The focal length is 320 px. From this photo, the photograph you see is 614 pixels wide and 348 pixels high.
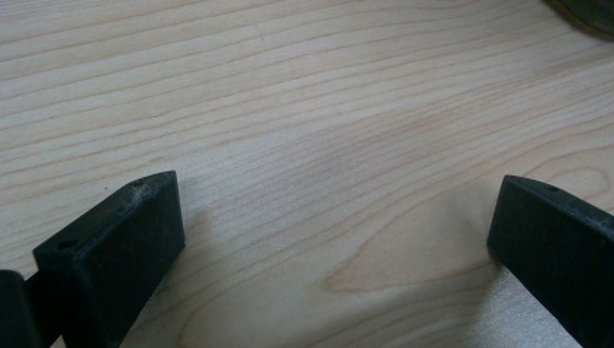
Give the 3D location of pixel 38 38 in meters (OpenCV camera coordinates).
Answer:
(-0.114, -0.058, 0.133)

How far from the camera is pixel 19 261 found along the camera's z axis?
0.094 metres

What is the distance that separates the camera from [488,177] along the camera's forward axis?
4.17 inches

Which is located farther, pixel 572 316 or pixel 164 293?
pixel 164 293

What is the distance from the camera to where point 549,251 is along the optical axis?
0.066 meters

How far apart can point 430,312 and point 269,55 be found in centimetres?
10.9

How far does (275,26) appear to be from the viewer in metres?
0.136

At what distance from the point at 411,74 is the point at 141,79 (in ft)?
0.350

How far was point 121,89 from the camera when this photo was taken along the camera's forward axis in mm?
121

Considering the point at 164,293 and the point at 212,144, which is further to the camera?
the point at 212,144

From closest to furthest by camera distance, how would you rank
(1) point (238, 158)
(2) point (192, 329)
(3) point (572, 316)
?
(3) point (572, 316)
(2) point (192, 329)
(1) point (238, 158)

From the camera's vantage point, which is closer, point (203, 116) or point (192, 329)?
point (192, 329)

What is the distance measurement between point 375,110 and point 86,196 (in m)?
0.104

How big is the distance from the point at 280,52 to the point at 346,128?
4.4 centimetres

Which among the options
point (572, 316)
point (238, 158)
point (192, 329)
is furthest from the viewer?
point (238, 158)

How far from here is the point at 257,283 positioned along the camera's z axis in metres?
0.091

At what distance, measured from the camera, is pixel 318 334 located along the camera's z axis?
86mm

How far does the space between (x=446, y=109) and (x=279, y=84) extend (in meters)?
0.064

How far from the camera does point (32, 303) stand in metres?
0.054

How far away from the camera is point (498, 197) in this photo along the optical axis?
8.1cm

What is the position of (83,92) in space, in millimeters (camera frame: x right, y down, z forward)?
(-86, -32, 121)

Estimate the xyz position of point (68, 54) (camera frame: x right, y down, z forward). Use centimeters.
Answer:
(-9.8, -4.9, 12.9)

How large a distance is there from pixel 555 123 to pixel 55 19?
209 millimetres
